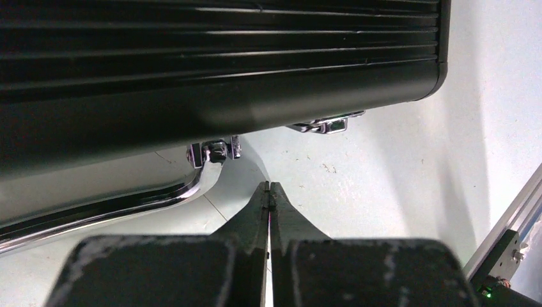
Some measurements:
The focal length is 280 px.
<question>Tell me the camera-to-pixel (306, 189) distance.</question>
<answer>16.9 cm</answer>
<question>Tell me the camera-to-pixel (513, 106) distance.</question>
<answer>30.1 cm</answer>
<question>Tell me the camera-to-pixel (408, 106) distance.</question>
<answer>20.6 cm</answer>
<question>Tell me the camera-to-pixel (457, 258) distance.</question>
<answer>30.0 cm</answer>
